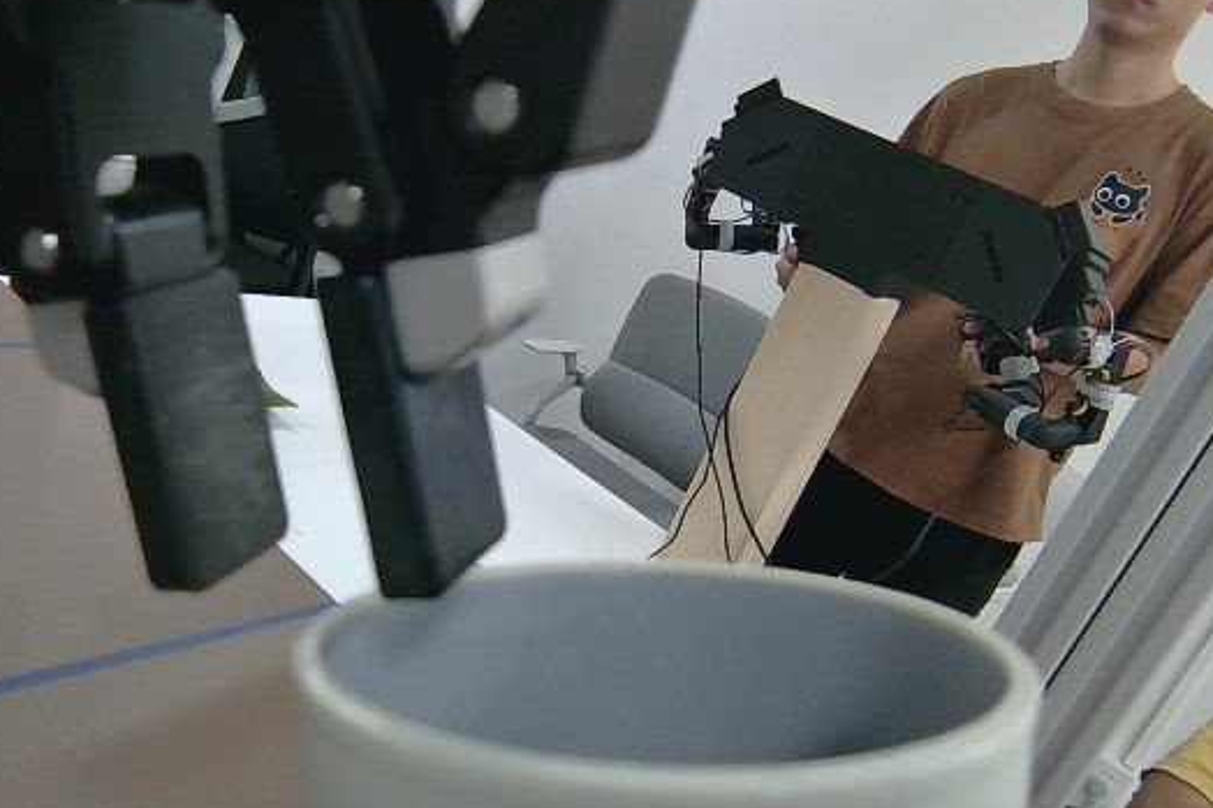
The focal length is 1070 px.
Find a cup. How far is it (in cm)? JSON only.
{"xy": [716, 695], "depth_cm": 16.1}
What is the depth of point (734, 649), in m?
0.161
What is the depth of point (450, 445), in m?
0.188
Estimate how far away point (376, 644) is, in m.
0.149
